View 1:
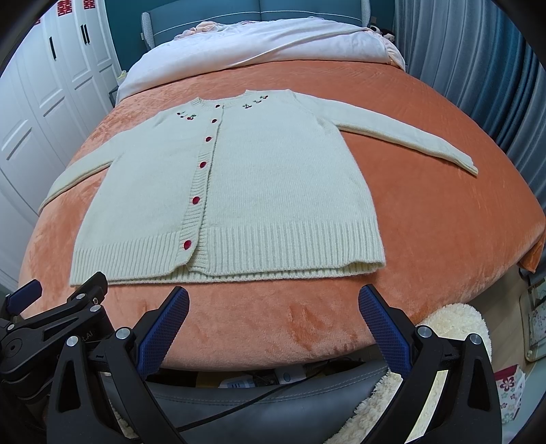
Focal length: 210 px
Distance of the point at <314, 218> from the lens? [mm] 253
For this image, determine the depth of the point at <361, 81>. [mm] 629
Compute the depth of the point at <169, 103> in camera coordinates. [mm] 564
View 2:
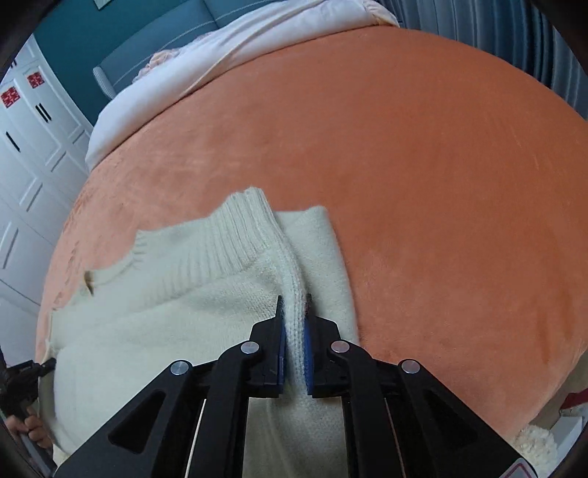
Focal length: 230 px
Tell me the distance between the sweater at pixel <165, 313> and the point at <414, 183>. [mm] 219
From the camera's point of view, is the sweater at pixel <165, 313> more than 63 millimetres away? Yep
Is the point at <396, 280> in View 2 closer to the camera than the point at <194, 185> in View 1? Yep
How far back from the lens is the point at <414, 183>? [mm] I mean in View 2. 157
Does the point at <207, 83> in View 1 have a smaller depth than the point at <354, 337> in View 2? Nope
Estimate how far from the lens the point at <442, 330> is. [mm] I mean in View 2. 103
